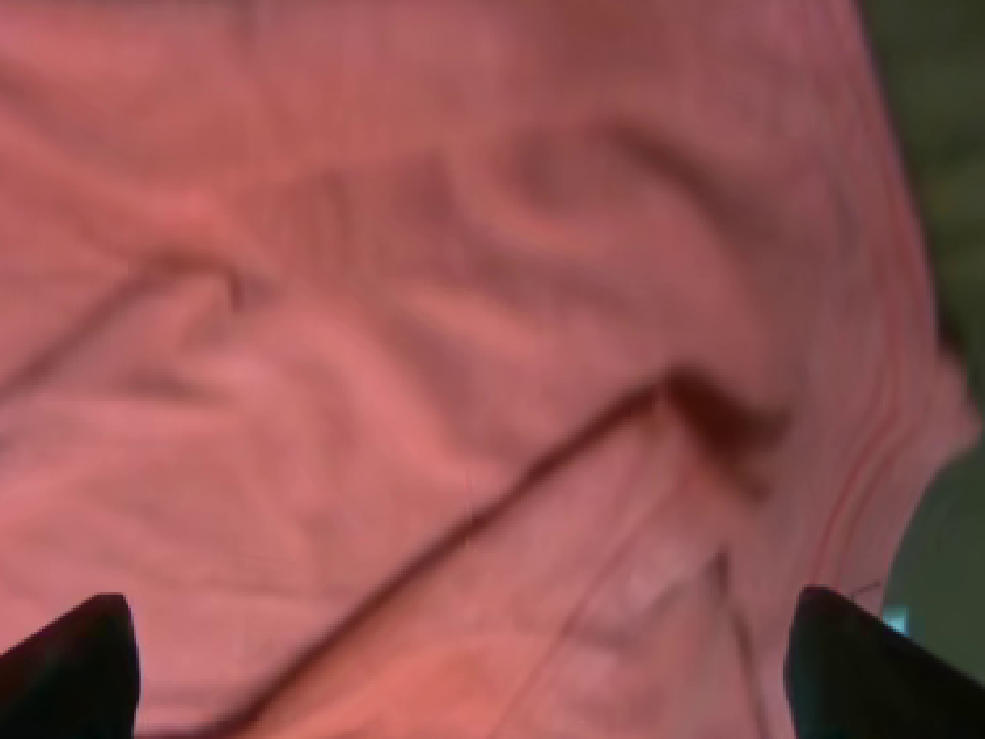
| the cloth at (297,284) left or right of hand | Left |
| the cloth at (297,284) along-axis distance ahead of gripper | 15.5 centimetres |
